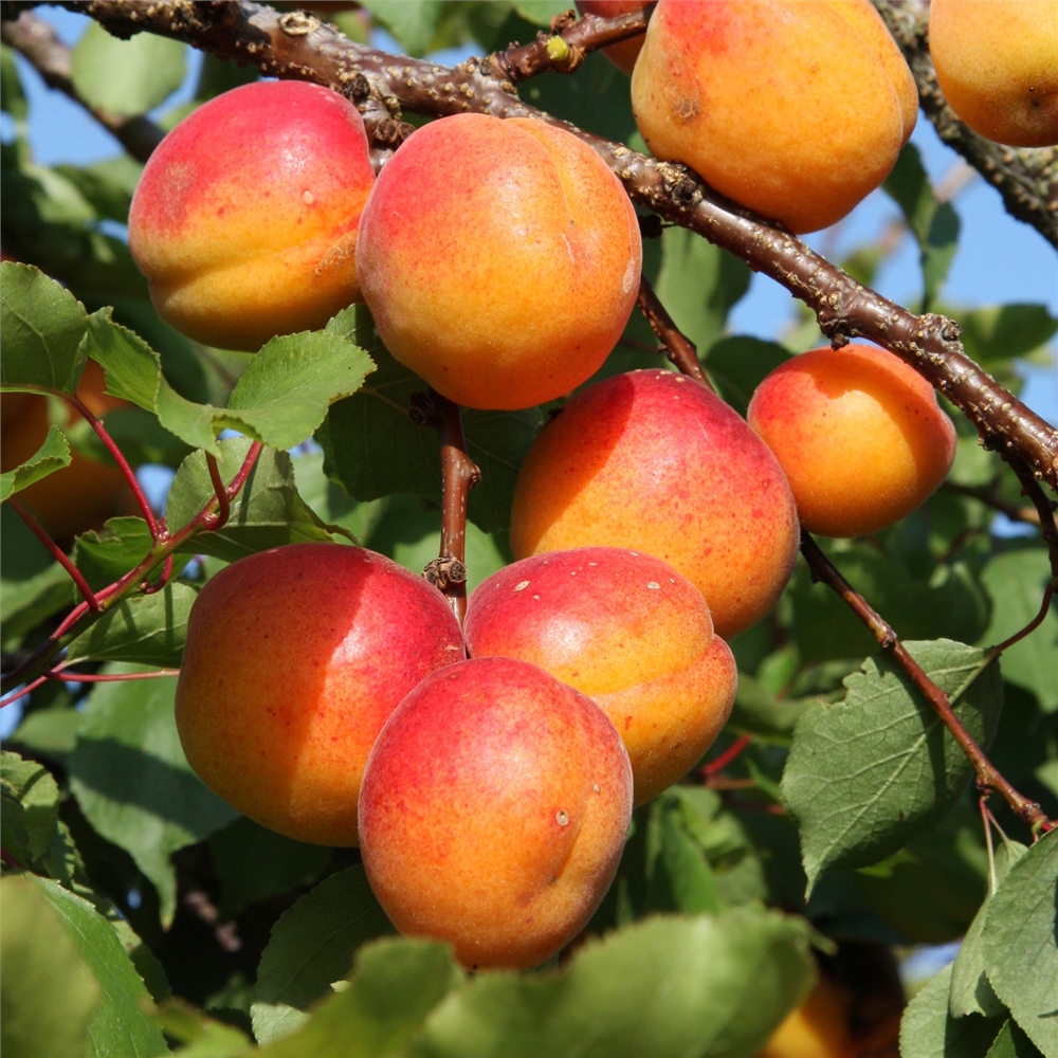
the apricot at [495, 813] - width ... 4.6cm
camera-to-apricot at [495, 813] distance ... 27.0cm
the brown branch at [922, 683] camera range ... 34.7cm
